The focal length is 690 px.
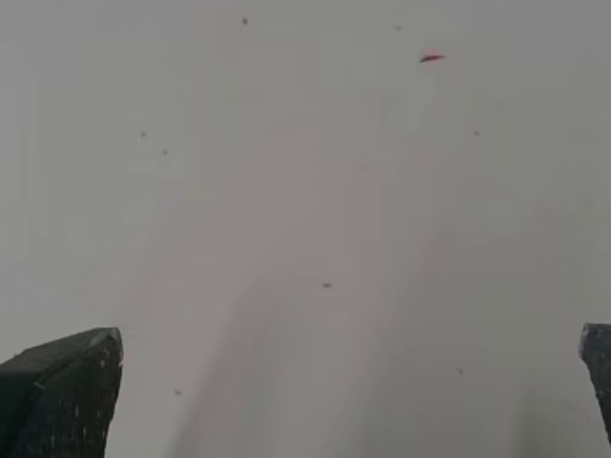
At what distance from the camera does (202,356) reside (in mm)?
164

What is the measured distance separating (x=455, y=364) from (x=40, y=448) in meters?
0.100

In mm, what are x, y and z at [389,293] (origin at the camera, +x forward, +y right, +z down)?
(164, 20, 16)

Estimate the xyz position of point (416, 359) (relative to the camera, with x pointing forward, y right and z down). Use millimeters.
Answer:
(152, 25, 29)

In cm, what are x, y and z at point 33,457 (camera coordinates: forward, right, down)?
(6.8, -2.8, 2.3)

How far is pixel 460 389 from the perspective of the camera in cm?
14.5

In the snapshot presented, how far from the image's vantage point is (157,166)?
206 millimetres

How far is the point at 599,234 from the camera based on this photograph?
16.1 centimetres

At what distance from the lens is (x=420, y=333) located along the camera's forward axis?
0.156 metres

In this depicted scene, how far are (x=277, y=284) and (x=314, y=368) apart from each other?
2.6 centimetres

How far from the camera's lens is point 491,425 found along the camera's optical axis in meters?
0.139

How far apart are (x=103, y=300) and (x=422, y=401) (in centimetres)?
8.7

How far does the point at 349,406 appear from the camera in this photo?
0.149 m

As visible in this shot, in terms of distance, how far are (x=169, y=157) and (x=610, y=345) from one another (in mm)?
144

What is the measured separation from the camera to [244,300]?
17.1 cm

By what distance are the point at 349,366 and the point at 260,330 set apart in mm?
24

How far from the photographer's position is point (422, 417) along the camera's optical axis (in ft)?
0.472
